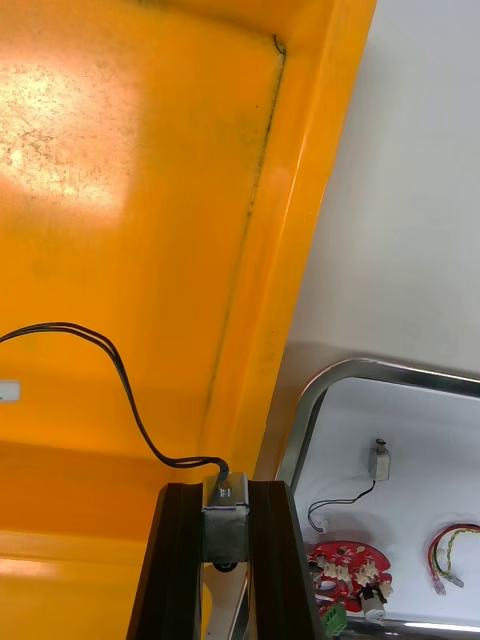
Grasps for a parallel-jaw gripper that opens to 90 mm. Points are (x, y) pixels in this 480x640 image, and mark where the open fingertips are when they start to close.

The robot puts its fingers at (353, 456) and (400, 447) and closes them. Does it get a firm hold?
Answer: Yes

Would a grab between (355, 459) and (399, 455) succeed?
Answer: Yes

